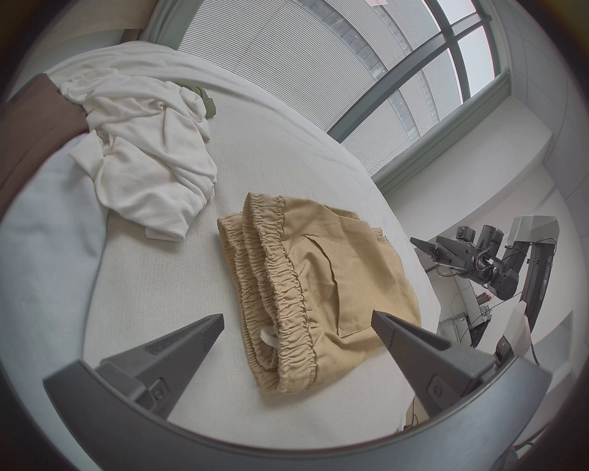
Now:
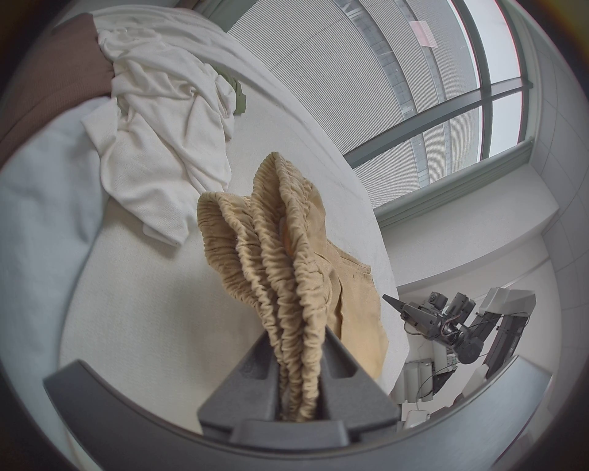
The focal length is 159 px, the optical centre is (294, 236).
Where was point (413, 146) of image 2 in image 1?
[395, 106]
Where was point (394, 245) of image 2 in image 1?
[400, 207]
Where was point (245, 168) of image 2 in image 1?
[229, 161]
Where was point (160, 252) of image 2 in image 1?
[165, 250]
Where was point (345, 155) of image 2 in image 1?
[329, 132]
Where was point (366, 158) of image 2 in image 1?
[351, 129]
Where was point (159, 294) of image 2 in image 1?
[172, 288]
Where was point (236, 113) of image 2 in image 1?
[207, 117]
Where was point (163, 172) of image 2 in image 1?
[152, 178]
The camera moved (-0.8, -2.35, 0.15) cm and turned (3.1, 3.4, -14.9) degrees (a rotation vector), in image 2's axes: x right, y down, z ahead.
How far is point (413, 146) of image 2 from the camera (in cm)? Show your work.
Same point in image 1: (395, 106)
Lens distortion: too large to triangulate
Estimated depth ≈ 105.6 cm
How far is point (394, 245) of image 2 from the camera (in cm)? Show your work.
Same point in image 1: (400, 207)
Lens distortion: too large to triangulate
Estimated depth ≈ 179.0 cm
